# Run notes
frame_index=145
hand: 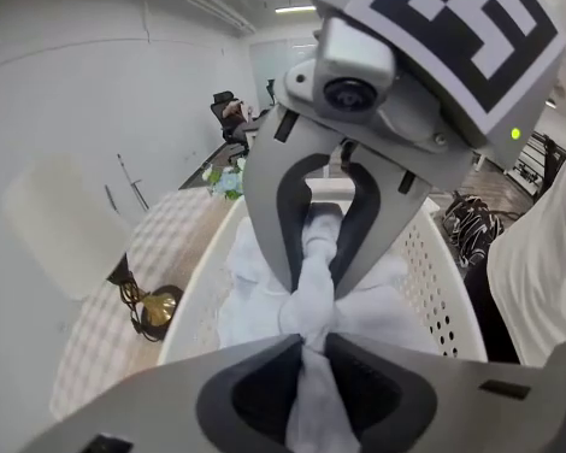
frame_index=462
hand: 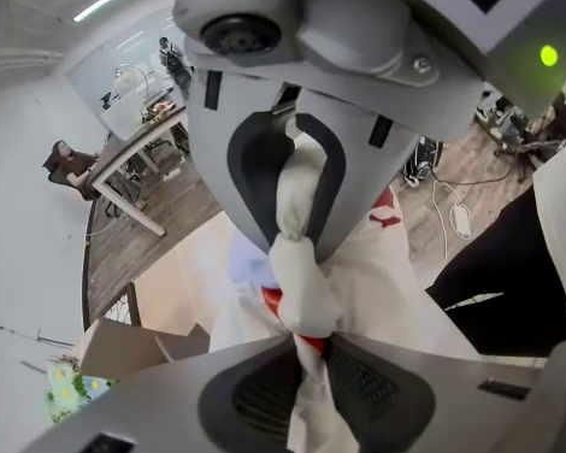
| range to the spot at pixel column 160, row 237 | 1.5 m |
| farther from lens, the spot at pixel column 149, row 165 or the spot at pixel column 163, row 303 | the spot at pixel column 149, row 165 |
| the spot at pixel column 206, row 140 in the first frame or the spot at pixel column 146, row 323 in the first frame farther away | the spot at pixel column 206, row 140 in the first frame |
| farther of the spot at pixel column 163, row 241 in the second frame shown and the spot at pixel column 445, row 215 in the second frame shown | the spot at pixel column 163, row 241 in the second frame shown |
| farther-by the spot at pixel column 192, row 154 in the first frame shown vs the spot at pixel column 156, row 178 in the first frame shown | 0.6 m |
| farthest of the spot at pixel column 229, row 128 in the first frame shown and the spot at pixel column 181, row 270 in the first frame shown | the spot at pixel column 229, row 128 in the first frame shown |
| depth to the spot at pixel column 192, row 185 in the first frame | 2.7 m |
